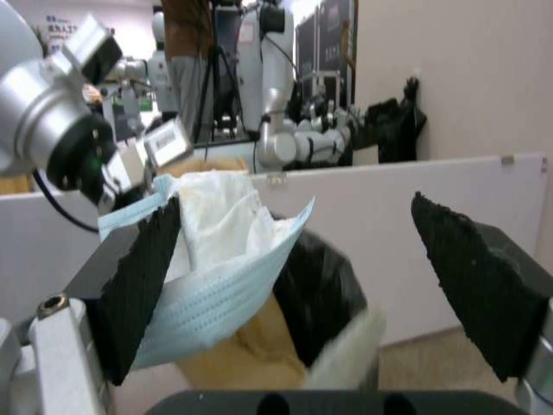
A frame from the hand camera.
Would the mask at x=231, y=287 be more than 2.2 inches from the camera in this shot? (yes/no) Yes
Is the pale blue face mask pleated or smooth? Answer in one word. Pleated
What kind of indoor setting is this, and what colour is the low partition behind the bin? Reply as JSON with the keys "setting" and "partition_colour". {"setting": "robotics lab", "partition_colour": "white"}
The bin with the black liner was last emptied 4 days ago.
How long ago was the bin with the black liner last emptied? 4 days ago
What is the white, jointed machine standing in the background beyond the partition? A robot arm
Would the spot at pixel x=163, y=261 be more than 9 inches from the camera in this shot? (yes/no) No
